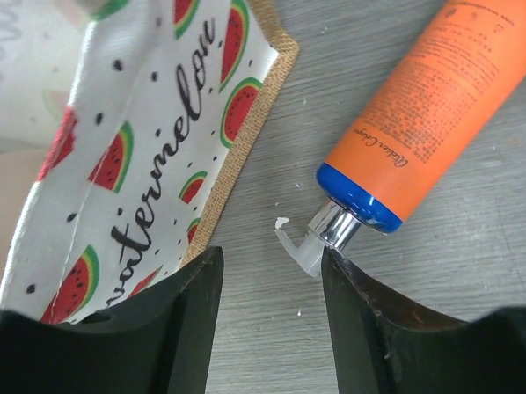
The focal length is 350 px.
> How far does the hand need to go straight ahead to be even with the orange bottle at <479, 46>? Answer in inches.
around 3.0in
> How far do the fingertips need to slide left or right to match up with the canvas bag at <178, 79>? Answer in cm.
left 3.7cm
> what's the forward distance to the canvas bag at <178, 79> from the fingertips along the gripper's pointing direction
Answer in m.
around 0.049m
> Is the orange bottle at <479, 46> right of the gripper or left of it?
right
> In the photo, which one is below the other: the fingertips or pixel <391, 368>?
pixel <391, 368>
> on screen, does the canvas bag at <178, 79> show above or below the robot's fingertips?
above
